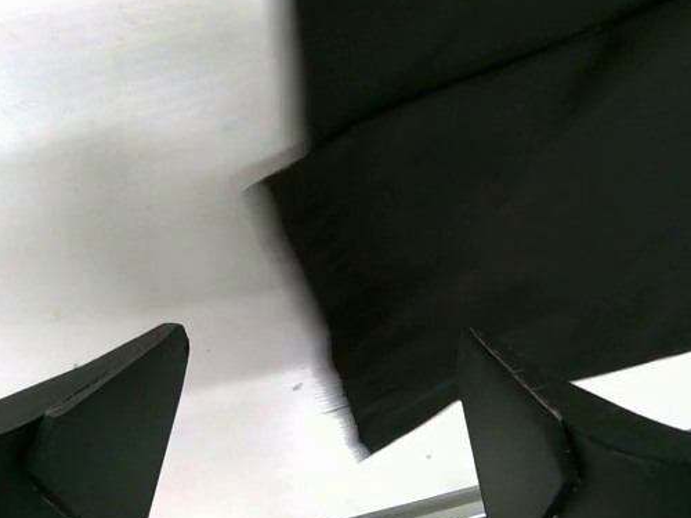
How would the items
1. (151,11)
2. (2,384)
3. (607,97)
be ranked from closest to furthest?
(151,11) → (607,97) → (2,384)

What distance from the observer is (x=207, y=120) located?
17.2 centimetres

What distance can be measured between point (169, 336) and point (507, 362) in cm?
8.1

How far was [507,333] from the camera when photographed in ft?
0.81

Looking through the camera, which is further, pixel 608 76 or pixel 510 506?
pixel 608 76

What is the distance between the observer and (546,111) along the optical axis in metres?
0.18

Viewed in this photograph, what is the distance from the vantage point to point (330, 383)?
10.05 inches

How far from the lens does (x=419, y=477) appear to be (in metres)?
0.32

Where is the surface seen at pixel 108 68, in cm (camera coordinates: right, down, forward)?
(-6.9, -5.5, 15.7)

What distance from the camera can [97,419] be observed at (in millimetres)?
96

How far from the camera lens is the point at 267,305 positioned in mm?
221

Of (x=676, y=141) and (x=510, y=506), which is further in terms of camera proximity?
(x=676, y=141)

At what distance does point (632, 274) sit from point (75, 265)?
0.23m

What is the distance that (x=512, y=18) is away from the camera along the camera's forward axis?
0.535 ft

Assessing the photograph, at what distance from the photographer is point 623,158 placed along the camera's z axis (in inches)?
7.77

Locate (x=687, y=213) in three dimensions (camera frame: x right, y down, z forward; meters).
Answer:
(0.138, -0.018, 0.219)

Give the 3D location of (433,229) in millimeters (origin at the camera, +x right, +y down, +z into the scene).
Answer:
(33, -11, 206)

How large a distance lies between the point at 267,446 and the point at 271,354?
6.8 centimetres

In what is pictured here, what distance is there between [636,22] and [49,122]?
18.2 cm

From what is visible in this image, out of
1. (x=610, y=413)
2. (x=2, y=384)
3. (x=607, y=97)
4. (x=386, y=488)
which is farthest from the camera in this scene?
(x=386, y=488)

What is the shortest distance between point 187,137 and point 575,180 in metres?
0.14

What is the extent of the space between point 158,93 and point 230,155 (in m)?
0.03
